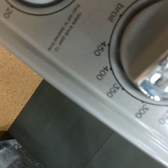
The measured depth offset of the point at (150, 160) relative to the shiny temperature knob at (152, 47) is 14 in.
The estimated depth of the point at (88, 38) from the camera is 3 in.
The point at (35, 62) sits 4 in from the camera.
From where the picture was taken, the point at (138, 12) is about 3 in away.
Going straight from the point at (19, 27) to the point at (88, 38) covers 1 in.
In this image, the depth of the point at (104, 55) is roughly 3 in.
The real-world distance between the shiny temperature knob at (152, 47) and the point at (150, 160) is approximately 16 in.
